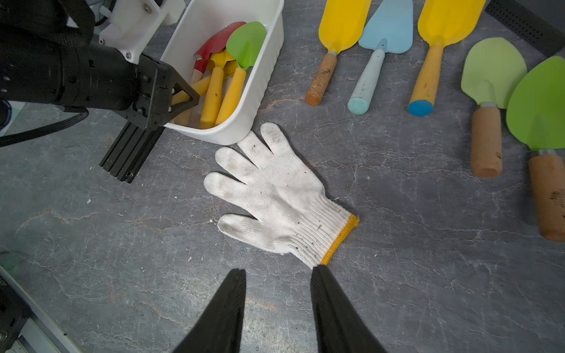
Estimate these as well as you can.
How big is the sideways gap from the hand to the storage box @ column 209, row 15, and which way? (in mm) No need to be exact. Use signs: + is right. -127
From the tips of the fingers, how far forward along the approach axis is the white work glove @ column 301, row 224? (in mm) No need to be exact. 131
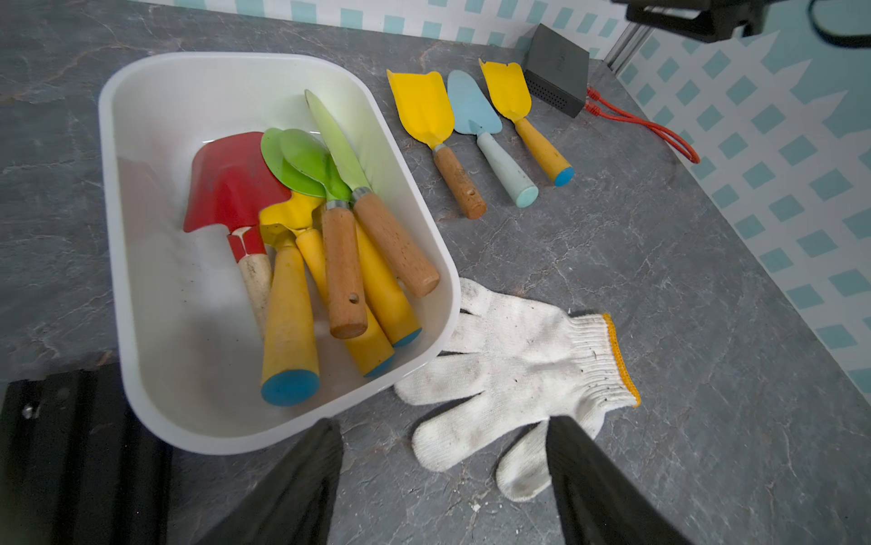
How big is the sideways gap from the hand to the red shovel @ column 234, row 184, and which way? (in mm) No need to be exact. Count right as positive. -142
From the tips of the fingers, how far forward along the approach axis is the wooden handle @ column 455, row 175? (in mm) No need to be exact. 234
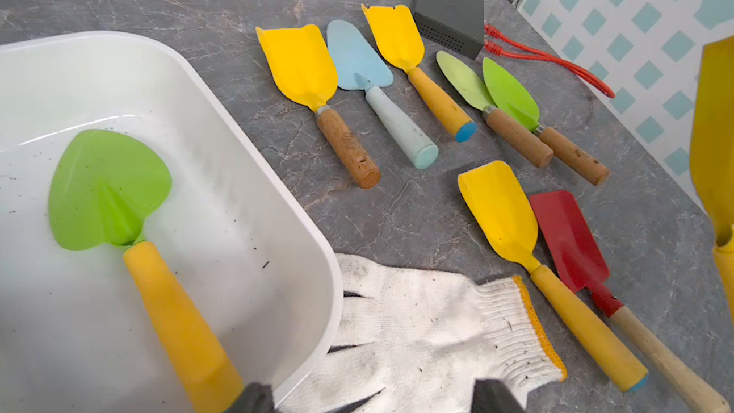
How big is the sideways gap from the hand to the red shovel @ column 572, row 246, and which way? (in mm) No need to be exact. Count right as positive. 200
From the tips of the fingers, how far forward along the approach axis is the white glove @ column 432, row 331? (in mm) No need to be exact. 138
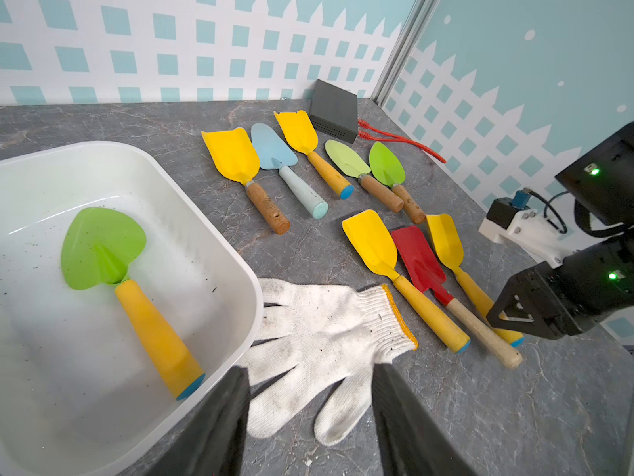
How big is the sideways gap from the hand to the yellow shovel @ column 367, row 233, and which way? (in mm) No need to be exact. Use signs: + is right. 87
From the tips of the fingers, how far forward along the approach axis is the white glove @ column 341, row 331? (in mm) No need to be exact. 149
